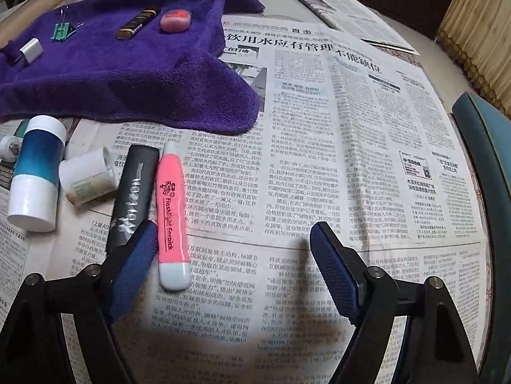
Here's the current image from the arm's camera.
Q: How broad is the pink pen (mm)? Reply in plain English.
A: 15 mm wide.
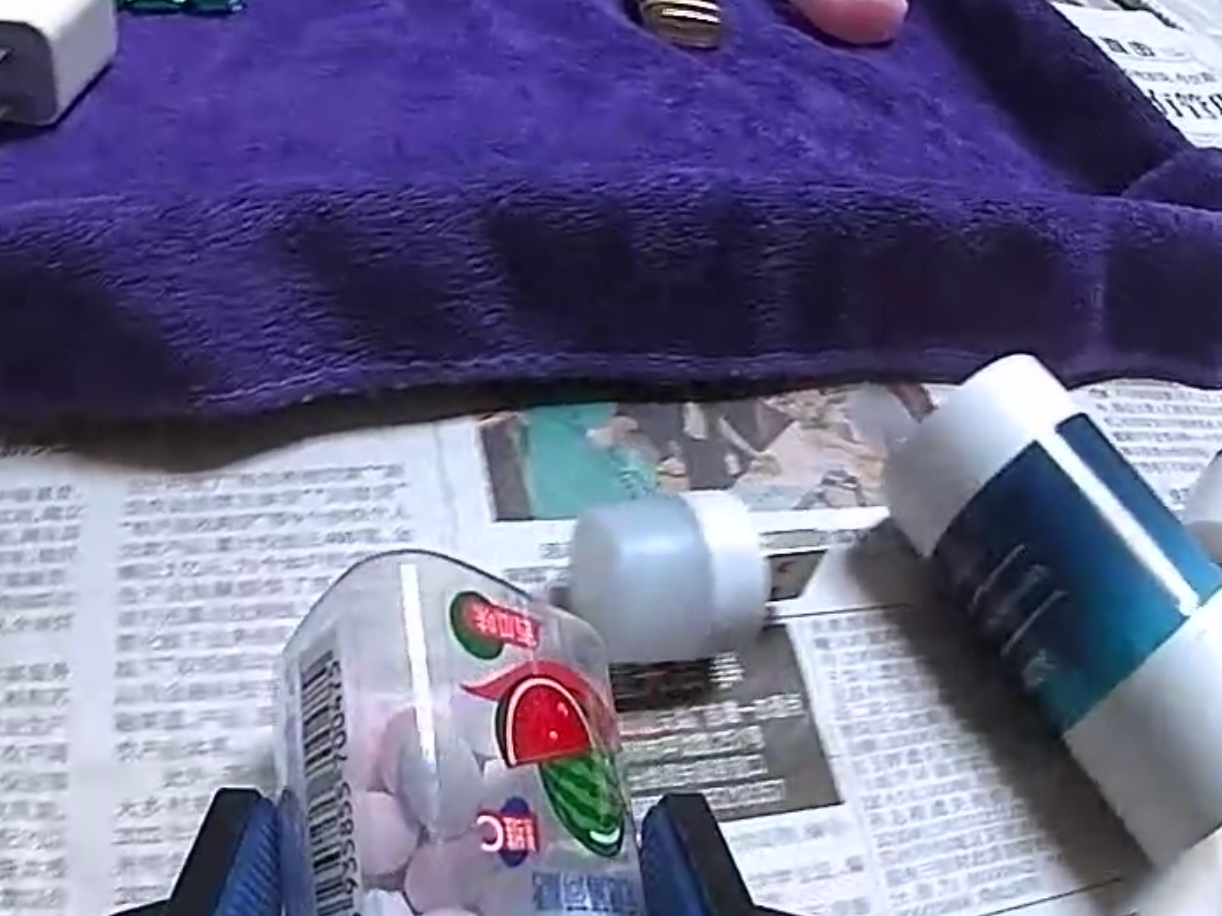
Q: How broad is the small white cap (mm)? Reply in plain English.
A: 27 mm wide.
